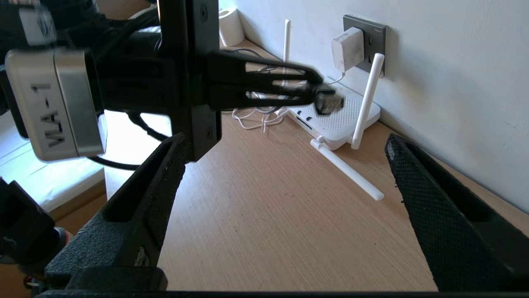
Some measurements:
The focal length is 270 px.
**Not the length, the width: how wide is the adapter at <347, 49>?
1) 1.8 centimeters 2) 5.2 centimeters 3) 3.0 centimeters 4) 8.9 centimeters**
2) 5.2 centimeters

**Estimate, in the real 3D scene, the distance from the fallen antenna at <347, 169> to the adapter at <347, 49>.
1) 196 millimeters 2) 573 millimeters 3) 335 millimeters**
1) 196 millimeters

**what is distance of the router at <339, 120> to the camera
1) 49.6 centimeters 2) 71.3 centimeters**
1) 49.6 centimeters

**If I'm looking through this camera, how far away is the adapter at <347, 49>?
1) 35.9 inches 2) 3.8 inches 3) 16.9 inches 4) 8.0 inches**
3) 16.9 inches

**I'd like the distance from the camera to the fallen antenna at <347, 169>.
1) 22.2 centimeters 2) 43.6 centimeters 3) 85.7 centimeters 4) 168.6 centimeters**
2) 43.6 centimeters

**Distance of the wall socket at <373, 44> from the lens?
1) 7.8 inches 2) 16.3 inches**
2) 16.3 inches

